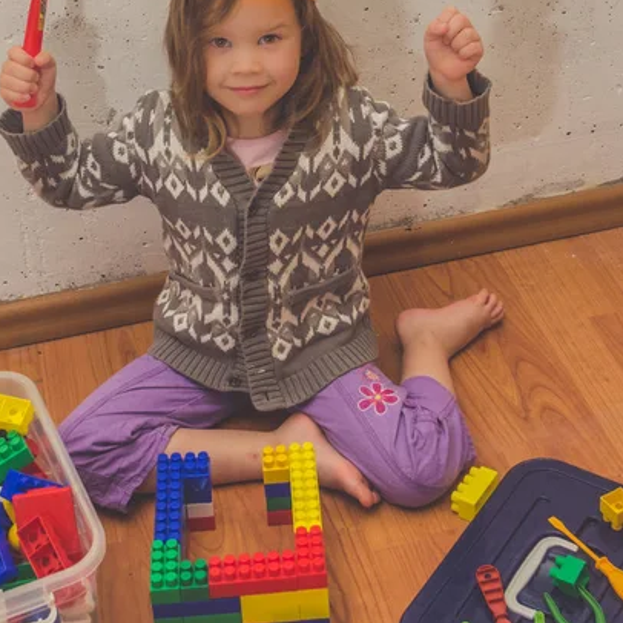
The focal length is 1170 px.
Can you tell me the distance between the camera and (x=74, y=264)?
1306mm

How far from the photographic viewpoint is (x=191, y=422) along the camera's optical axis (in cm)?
118

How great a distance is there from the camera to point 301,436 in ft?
3.79

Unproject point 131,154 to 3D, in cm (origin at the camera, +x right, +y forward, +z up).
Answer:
(-17, 110, 15)

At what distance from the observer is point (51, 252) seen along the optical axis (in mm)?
1288

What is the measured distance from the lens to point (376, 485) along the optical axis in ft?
3.68

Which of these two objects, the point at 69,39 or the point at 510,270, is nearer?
the point at 69,39

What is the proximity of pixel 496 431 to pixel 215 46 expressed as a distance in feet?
1.58

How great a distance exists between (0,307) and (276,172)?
1.37 ft

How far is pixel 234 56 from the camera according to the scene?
99cm

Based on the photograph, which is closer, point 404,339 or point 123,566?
point 123,566

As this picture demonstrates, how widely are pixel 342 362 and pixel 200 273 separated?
0.55 feet

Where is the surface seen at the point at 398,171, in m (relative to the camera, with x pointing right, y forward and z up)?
(0.08, 1.12, 0.13)

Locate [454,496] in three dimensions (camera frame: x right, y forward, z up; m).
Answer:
(0.14, 1.11, -0.17)

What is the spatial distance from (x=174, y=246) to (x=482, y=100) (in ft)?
1.08

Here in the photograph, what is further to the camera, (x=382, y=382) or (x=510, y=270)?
(x=510, y=270)

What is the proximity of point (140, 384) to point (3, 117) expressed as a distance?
0.30m

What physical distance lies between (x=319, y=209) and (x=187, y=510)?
31 cm

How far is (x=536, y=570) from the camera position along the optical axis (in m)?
1.05

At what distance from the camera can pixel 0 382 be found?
112cm

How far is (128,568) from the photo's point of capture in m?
1.08
